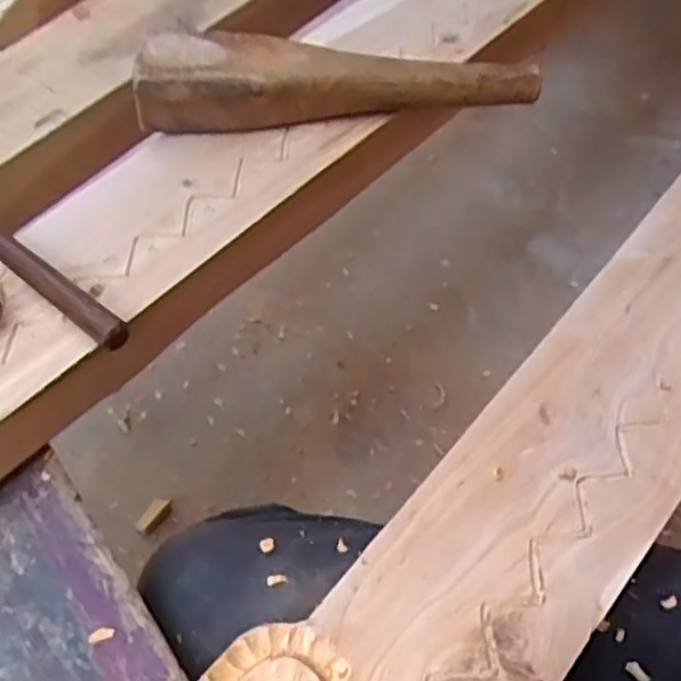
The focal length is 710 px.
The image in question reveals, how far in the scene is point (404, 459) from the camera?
102.3cm

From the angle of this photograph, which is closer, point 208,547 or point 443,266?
point 208,547

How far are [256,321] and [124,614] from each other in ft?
2.69

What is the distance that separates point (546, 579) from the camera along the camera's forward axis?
0.34 metres

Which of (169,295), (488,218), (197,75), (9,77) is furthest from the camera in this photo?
(488,218)

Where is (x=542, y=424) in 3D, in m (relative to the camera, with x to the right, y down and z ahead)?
(0.110, 0.046, 0.389)

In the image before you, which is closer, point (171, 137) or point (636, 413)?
point (636, 413)

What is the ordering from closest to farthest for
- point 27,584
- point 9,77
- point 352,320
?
point 27,584, point 9,77, point 352,320

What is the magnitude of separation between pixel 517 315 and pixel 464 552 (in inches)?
36.37

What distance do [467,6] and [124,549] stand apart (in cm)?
76.6

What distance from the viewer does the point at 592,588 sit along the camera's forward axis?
340 millimetres

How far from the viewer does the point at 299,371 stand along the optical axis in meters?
1.12

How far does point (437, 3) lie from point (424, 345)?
0.66 meters

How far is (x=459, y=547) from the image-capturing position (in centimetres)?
34.8

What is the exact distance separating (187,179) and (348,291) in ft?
2.43

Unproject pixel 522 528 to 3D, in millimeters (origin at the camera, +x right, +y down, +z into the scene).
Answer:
(91, 94, 356)

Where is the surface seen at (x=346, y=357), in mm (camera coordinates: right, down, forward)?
(10, 28, 1150)

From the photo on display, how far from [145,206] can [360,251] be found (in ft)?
2.67

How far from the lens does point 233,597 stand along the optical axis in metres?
0.38

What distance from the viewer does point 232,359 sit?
114.3 cm

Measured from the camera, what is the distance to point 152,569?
40.5 centimetres

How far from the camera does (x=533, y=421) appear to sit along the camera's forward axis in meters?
0.39

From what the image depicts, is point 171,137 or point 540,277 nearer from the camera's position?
point 171,137
